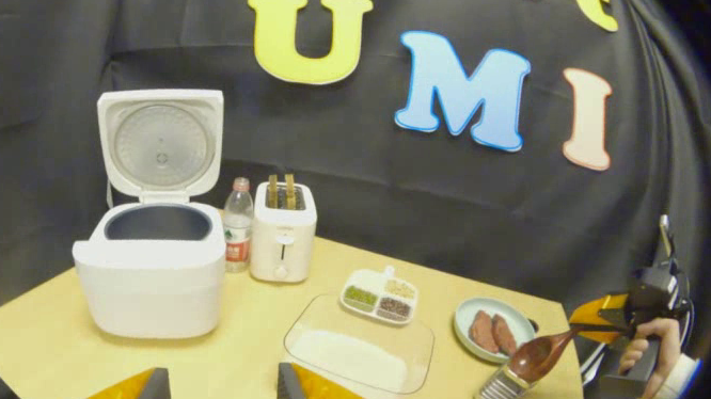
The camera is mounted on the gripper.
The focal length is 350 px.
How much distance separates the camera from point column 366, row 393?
approximately 474 millimetres
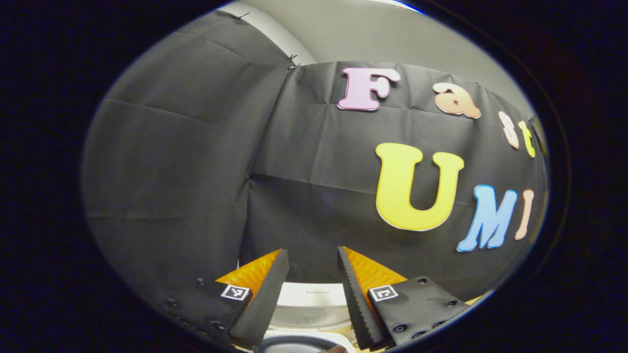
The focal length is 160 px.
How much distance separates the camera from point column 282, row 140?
approximately 495 millimetres
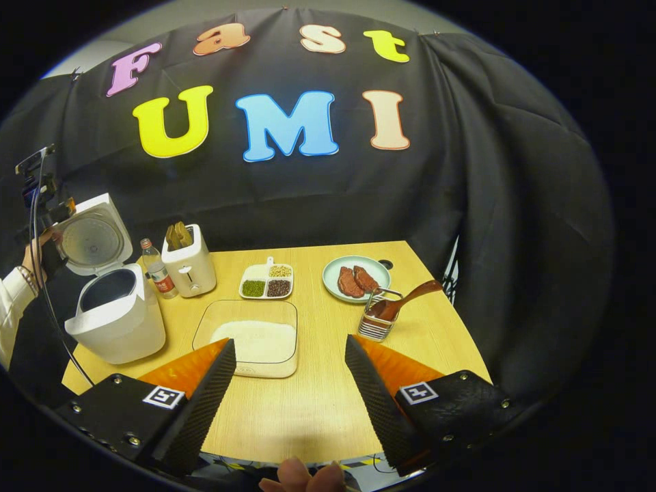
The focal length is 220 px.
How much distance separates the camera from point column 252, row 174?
approximately 712 millimetres
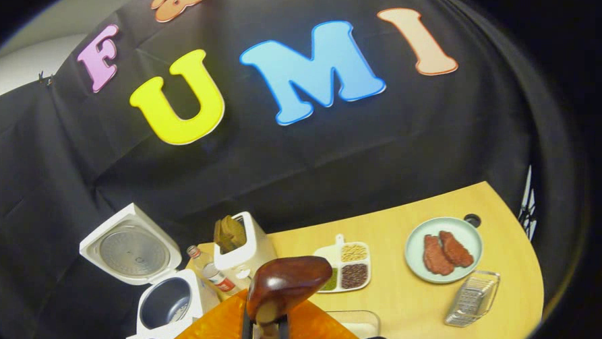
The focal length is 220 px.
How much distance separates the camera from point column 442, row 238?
approximately 420 millimetres
